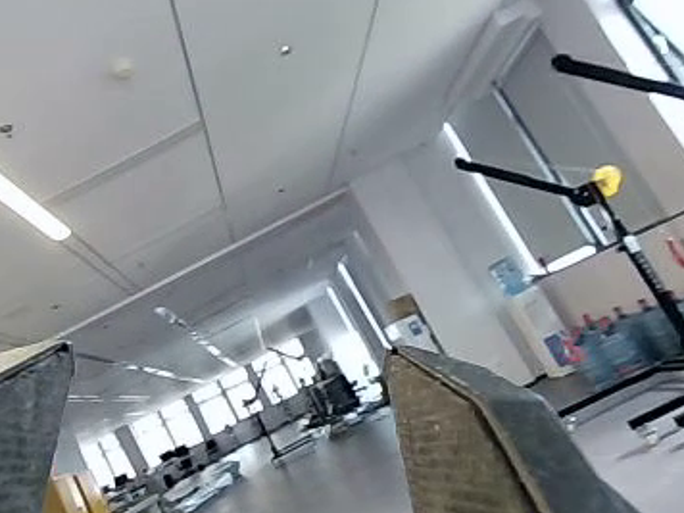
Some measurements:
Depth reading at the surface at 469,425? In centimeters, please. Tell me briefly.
Approximately 7.2 cm.
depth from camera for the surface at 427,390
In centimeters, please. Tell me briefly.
The camera is 8.3 cm from the surface at 427,390.
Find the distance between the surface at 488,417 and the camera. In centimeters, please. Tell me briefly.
About 7.0 cm from the camera.
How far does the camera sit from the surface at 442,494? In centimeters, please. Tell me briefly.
Its depth is about 8.0 cm.
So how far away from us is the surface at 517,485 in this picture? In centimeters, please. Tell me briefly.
Looks like 6.2 cm.
